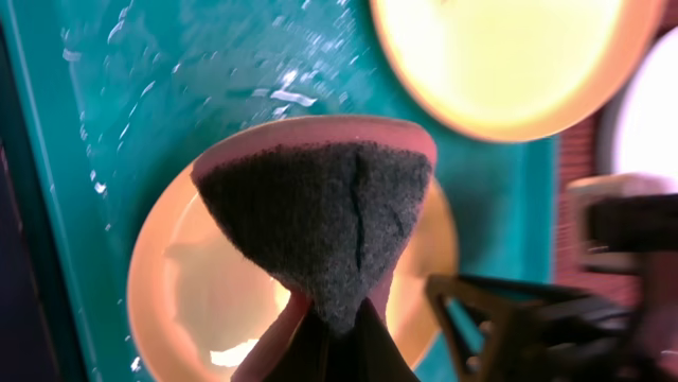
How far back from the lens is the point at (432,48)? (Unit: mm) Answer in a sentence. The point at (432,48) sits 213 mm from the camera.
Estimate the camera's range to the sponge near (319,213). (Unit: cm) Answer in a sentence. The estimated depth of the sponge near (319,213) from the camera is 8.0 cm.
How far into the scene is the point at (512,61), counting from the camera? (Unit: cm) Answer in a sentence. Along the camera's viewing axis, the point at (512,61) is 23.1 cm out.
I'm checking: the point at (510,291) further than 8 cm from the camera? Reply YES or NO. YES
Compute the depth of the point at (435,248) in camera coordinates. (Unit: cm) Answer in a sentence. The range from the camera to the point at (435,248) is 23.5 cm.
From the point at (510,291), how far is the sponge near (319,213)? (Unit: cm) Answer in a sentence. The Euclidean distance from the point at (510,291) to the sponge near (319,213) measures 15.3 cm.
